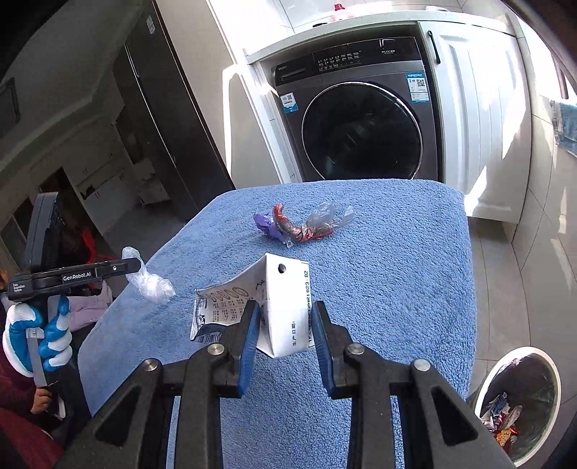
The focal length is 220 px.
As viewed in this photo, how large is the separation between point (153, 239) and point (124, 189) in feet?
8.365

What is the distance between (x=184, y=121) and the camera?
1046 mm

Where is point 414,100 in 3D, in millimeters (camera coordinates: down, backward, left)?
(-502, -516, -431)

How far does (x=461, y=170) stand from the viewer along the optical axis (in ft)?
1.965

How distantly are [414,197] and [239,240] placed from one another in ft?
1.013

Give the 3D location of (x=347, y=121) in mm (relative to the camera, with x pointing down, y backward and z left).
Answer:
(-474, -688, -228)

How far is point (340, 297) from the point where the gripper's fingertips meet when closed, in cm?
11.4

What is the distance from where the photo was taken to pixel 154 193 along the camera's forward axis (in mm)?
2671

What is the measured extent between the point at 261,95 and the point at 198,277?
0.850 metres

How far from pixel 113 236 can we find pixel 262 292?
4157 mm

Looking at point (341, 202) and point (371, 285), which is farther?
point (341, 202)

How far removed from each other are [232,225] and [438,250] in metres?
0.369

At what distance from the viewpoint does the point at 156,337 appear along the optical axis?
10.32 inches

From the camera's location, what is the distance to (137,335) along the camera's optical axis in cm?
27.5

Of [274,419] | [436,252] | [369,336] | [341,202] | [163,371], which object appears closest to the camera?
[163,371]

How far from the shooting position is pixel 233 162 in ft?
3.460

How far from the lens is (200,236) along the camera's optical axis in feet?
1.472

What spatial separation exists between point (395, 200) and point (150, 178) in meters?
3.395

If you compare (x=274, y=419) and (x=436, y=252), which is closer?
(x=274, y=419)

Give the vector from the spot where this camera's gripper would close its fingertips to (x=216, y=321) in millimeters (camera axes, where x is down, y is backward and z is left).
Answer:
(19, -34, 55)

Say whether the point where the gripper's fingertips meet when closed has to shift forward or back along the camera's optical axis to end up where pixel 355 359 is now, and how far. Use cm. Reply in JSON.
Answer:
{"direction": "back", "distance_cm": 5.9}

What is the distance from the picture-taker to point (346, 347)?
78 mm

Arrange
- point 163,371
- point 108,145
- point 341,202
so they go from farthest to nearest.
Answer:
point 108,145, point 341,202, point 163,371

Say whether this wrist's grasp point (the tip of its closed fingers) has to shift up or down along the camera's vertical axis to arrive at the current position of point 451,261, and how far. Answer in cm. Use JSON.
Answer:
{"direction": "up", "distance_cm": 2.5}

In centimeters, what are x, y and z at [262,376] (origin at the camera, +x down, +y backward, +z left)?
(11.8, -18.5, 2.1)

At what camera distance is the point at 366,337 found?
18.1cm
